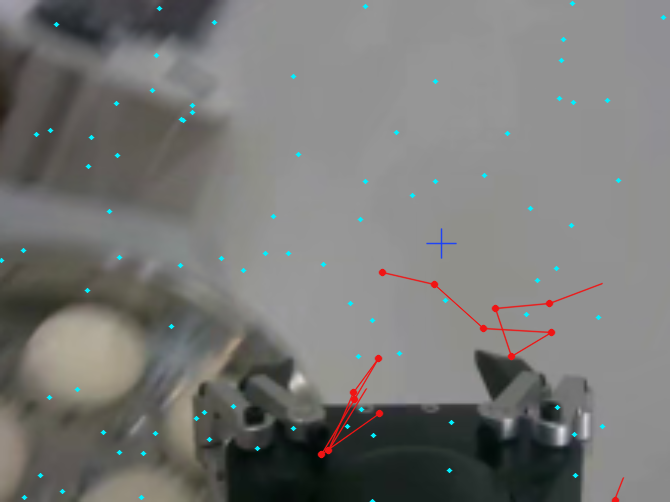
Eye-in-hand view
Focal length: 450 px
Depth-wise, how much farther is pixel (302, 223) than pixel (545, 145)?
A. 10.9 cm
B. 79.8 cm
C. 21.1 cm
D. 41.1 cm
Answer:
C. 21.1 cm
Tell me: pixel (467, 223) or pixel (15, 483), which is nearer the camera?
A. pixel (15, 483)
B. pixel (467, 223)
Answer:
A. pixel (15, 483)
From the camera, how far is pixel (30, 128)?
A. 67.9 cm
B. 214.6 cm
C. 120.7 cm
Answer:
C. 120.7 cm
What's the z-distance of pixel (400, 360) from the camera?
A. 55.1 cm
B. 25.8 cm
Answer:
A. 55.1 cm
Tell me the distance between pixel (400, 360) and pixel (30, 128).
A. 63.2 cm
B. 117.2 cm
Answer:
B. 117.2 cm
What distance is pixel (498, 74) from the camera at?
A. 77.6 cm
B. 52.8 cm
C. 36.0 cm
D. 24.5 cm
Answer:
B. 52.8 cm
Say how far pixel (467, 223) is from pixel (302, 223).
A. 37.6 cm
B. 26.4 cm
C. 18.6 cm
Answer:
B. 26.4 cm
